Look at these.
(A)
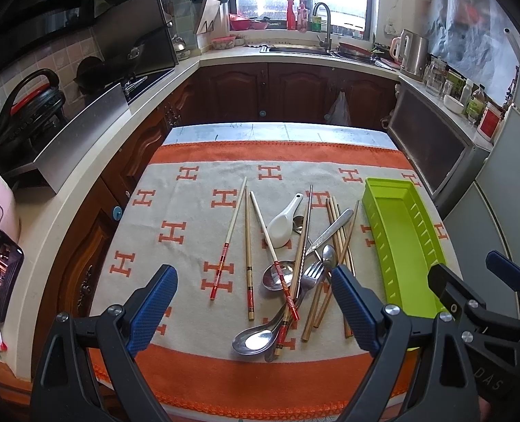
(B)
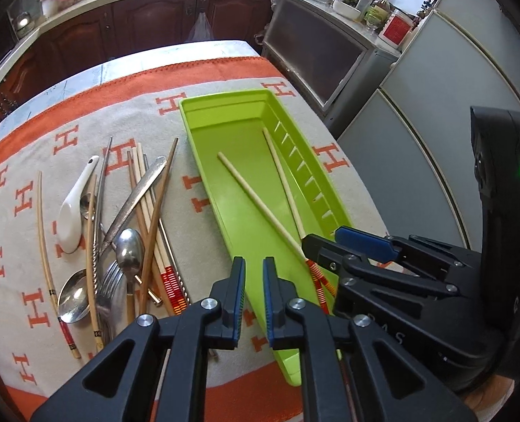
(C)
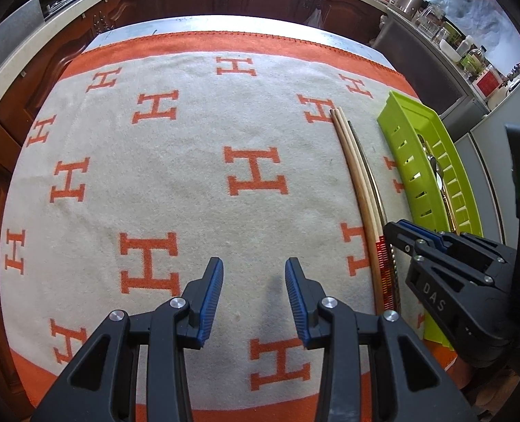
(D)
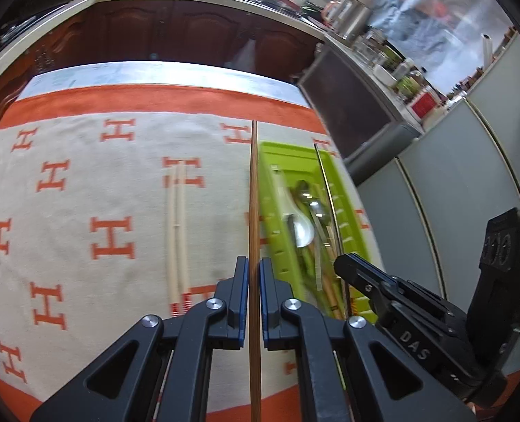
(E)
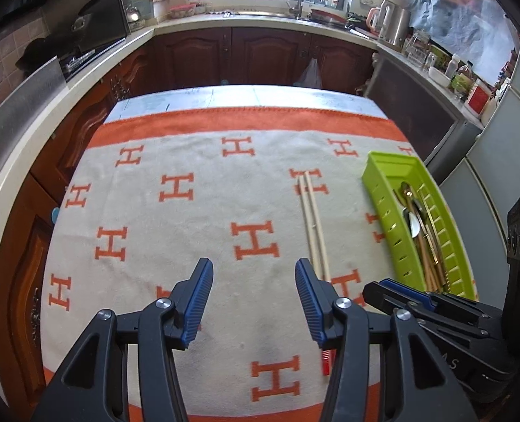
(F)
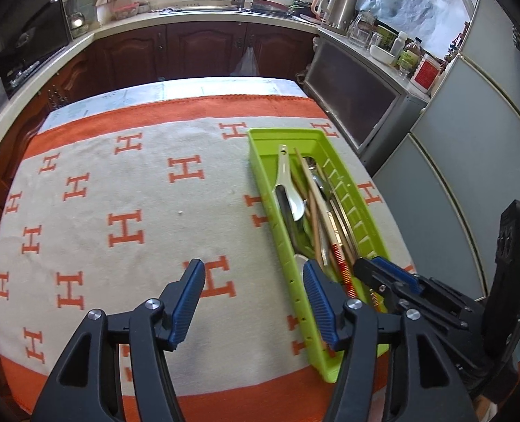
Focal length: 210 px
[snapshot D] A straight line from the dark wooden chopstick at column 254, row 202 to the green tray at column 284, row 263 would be 9 cm long.
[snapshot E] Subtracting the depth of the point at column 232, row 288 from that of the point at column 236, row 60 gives 59 cm.
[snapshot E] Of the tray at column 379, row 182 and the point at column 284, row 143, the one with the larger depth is the point at column 284, row 143.
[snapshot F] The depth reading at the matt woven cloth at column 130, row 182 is 24 cm.
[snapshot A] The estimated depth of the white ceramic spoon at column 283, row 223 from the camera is 33 cm.
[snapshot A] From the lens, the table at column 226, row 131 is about 54 cm away.
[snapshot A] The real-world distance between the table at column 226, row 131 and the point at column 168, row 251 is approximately 36 cm.
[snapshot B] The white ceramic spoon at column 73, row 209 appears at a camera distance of 16 cm.
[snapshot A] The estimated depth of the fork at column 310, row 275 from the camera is 28 cm.
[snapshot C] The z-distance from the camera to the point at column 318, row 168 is 18 cm.
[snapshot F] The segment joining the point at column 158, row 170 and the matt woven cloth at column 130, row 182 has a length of 4 cm.
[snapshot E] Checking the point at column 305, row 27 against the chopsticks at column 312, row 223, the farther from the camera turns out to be the point at column 305, row 27.
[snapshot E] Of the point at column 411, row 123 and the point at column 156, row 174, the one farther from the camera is the point at column 411, row 123.
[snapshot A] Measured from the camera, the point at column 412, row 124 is 78 cm away.
